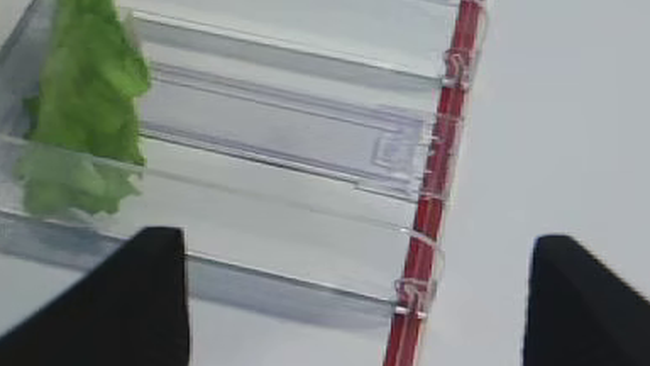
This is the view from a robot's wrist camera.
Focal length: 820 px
Compared with the jaws, the red strip @ (x=407, y=327) is off to the right.
Along where the gripper points, the separation between its tips and the red strip @ (x=407, y=327) is 135 mm.
From the hand camera's perspective, the red strip @ (x=407, y=327) is offset from the gripper centerline by 111 mm down.
